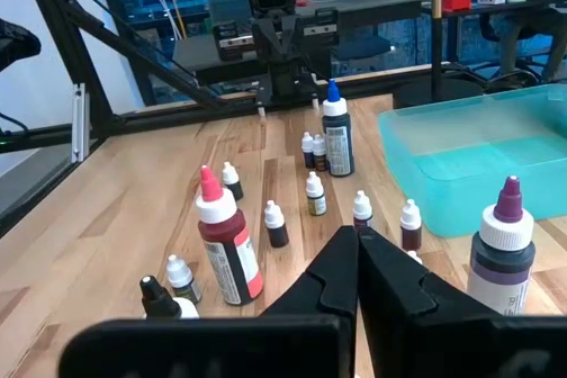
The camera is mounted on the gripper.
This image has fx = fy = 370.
Gripper needs to face the purple-capped bottle at (x=502, y=245). What's the shift across and up/down? Use a full sentence.
Lining the jaws up with the purple-capped bottle at (x=502, y=245) requires a translation of 3.5 inches right and 2.0 inches down.
How far must the end effector move forward until its tips are level with the purple-capped bottle at (x=502, y=245)? Use a full sentence.
The forward distance from the fingertips along the gripper's pointing direction to the purple-capped bottle at (x=502, y=245) is 3.2 inches.
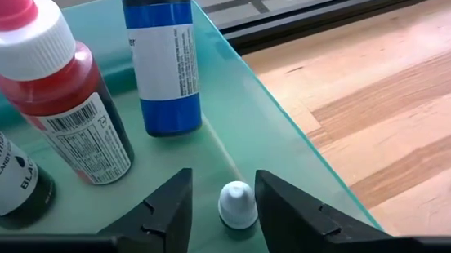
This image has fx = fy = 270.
Gripper needs to face the small bottle at (x=51, y=82). What's the shift across and up/down? Use a full sentence.
Lining the jaws up with the small bottle at (x=51, y=82) requires a translation of 2.5 inches left and 1.7 inches up.
How far must the end effector move forward until its tips are level with the translucent green tray at (x=238, y=133)? Use a full sentence.
The forward distance from the fingertips along the gripper's pointing direction to the translucent green tray at (x=238, y=133) is 2.6 inches.
